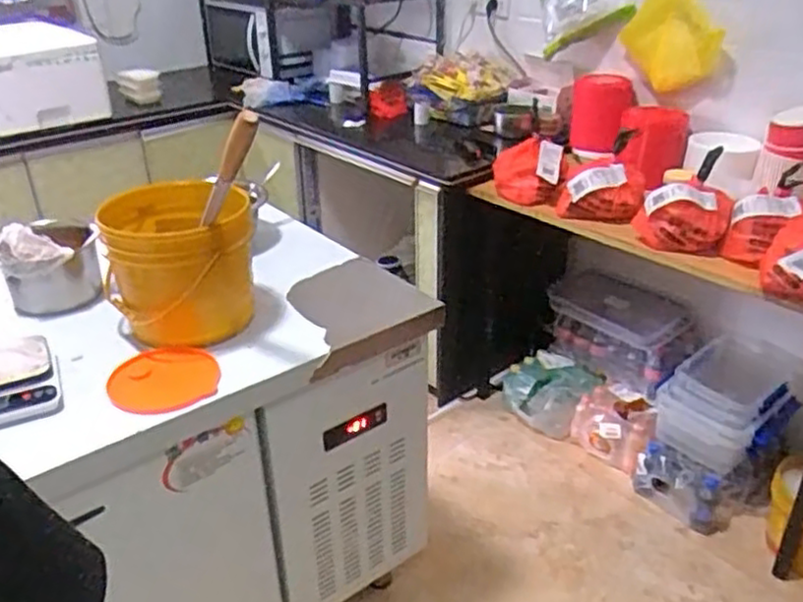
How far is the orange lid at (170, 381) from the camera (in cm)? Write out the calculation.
Edge pixels: (105, 390), (220, 369)
Actual span ≈ 17.3 cm
Span in pixels = √((220 − 105)² + (390 − 369)²) = 117 px
Focal length ≈ 710 px
Distance = focal length × actual span ÷ span in pixels = 710 × 17.3 ÷ 117 = 105.0 cm
